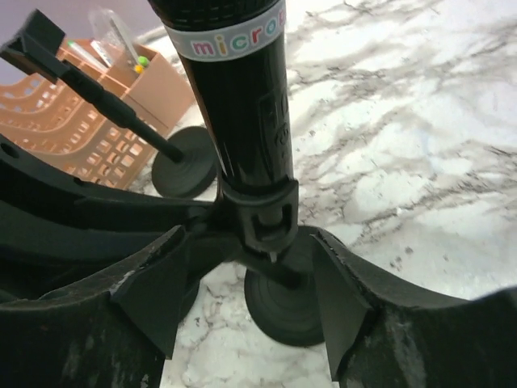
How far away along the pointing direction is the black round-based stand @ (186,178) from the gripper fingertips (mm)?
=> 198 mm.
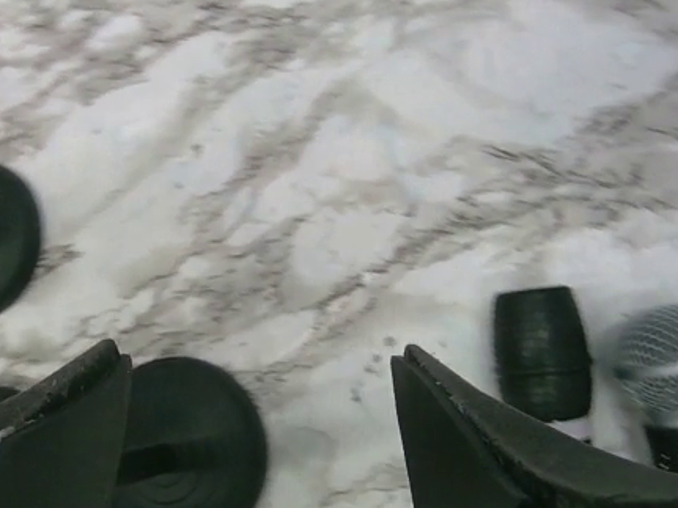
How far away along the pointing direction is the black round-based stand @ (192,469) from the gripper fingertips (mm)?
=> 64 mm.
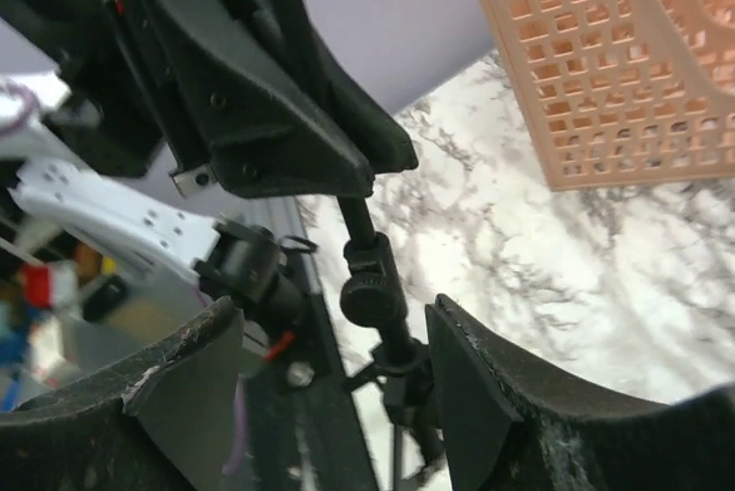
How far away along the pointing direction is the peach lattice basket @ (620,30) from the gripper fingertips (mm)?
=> 258 mm.
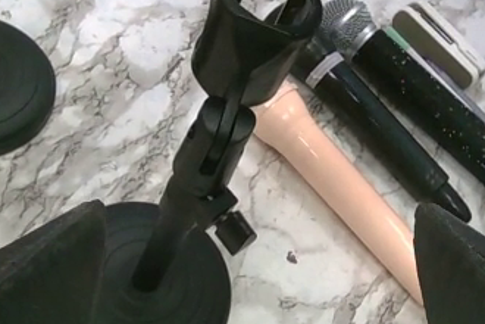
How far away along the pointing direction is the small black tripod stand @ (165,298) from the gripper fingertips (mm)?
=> 68 mm.
